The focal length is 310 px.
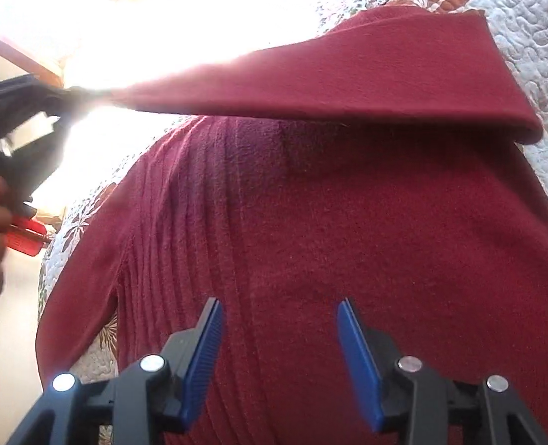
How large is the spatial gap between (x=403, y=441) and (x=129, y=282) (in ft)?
1.060

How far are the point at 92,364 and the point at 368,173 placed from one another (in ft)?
1.401

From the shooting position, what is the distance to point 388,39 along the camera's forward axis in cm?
20.5

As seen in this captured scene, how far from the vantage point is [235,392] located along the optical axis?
18.9 centimetres

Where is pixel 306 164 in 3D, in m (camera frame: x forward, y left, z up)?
(0.211, -0.022, 0.040)

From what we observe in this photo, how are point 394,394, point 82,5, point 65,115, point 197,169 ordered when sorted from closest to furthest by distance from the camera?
1. point 394,394
2. point 65,115
3. point 197,169
4. point 82,5

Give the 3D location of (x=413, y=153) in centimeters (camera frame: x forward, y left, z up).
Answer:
(17.8, -8.9, 4.5)

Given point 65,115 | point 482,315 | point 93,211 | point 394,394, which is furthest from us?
point 93,211

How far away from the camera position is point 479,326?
132 millimetres

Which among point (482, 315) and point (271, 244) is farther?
point (271, 244)

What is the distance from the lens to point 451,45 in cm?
18.2

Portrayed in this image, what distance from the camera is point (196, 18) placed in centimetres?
144.6

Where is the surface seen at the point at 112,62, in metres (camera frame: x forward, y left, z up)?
(1.577, 1.041, 1.037)

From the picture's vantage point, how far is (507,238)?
0.141 meters

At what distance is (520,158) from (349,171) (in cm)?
12.0

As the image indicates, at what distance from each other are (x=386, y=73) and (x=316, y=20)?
0.557 m

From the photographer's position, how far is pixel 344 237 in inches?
7.25

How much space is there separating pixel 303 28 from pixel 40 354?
0.903 meters

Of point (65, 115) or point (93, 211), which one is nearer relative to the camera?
point (65, 115)

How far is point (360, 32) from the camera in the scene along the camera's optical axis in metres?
0.217

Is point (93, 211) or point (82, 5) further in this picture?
point (82, 5)

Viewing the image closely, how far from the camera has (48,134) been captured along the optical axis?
0.156 metres

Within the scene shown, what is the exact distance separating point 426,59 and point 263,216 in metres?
0.172
